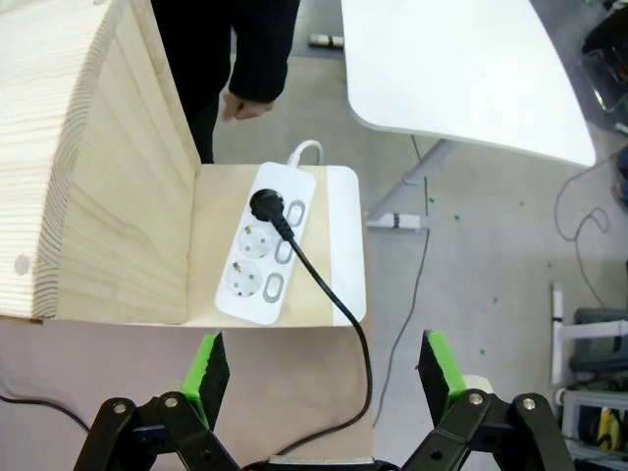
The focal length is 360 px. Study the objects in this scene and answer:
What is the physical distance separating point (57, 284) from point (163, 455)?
384 millimetres

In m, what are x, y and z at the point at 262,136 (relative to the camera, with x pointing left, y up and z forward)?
(0.226, 0.461, 1.488)

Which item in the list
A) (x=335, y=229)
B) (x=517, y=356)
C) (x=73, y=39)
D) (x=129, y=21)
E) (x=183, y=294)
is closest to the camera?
(x=73, y=39)

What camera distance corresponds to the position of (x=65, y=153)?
12.2 centimetres

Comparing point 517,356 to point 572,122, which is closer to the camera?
point 572,122

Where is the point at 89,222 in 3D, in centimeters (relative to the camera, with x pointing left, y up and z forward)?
(11.1, 1.0, 15.2)

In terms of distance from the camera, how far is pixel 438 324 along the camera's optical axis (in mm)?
1393

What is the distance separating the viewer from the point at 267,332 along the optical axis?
44.0 cm

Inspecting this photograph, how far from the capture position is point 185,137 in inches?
13.64

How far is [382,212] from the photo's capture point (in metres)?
1.296

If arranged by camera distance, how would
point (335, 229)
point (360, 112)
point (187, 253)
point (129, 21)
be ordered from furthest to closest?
1. point (360, 112)
2. point (335, 229)
3. point (187, 253)
4. point (129, 21)

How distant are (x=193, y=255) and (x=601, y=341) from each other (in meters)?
2.047

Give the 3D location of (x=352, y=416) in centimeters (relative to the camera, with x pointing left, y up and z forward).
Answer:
(-5.0, -22.8, 43.0)

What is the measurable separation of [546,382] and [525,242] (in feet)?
2.335

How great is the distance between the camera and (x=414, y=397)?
1318mm

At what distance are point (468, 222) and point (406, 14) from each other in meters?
1.088

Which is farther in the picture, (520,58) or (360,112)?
(520,58)

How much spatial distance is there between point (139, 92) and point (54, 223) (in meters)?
0.128

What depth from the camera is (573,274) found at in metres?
1.572

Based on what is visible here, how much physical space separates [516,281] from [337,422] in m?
1.412

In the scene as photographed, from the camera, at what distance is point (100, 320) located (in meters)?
0.162

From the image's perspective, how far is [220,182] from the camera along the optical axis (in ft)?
1.410

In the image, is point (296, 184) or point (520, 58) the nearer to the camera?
point (296, 184)
